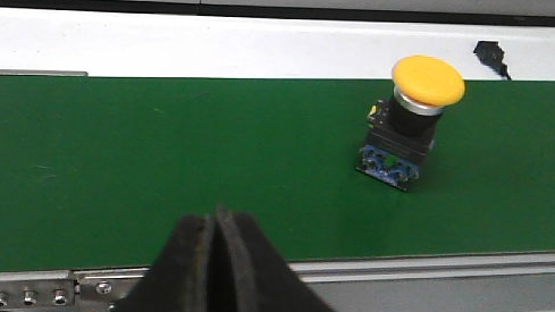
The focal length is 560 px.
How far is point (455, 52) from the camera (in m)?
0.576
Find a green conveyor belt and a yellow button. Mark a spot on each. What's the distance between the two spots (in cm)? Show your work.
Green conveyor belt: pixel (72, 173), depth ≈ 32.6 cm
Yellow button: pixel (428, 79), depth ≈ 31.8 cm
Offset across the image ≈ 21.1 cm
Depth offset = 32.6 - 31.8 = 0.8 cm
Distance = sqrt(offset across the image^2 + depth offset^2) = sqrt(21.1^2 + 0.8^2) = 21.1 cm
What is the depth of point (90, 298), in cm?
28.9
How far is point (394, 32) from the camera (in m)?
0.591
